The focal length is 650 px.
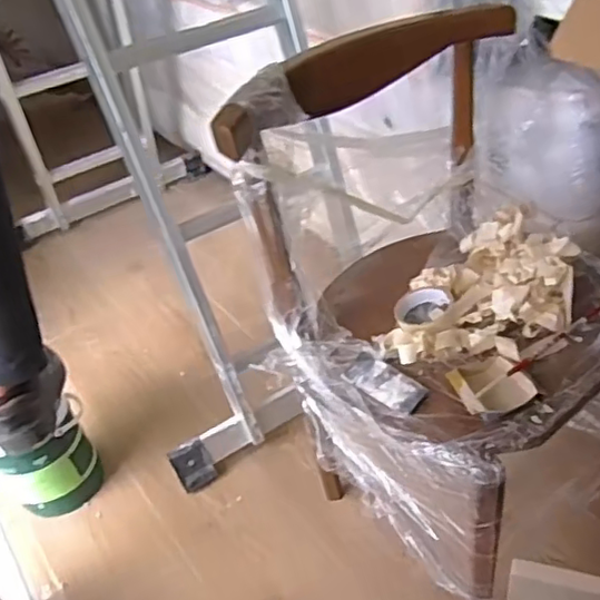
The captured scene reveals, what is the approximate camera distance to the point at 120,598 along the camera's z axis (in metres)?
1.12

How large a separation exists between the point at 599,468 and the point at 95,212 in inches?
67.55

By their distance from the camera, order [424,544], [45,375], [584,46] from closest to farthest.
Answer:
1. [584,46]
2. [424,544]
3. [45,375]

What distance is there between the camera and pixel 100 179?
7.344 feet

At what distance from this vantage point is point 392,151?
1.21m

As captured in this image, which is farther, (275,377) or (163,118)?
(163,118)

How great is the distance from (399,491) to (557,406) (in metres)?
0.27

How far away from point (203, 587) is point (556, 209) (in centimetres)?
89.0

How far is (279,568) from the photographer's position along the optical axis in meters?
1.09

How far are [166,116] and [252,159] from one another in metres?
1.60

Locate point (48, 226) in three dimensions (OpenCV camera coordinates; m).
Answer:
(-0.711, -0.195, 2.041)

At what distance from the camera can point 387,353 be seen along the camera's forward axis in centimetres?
83.7

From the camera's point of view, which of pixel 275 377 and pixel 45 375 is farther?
pixel 45 375

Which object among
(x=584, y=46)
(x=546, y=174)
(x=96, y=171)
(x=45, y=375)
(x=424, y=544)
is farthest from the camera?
(x=96, y=171)

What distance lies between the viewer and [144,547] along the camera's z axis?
1200mm

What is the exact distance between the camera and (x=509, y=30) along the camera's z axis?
897 millimetres

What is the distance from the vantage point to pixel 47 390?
3.899 ft

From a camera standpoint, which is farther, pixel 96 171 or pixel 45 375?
pixel 96 171

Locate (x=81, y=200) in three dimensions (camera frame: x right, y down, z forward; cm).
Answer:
(-66.3, -29.2, 220.2)

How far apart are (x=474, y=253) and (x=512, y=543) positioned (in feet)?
1.54

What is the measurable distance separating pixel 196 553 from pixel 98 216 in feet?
4.23

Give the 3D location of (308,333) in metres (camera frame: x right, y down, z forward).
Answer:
(0.016, 0.048, 0.861)

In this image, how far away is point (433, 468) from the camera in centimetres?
76.7
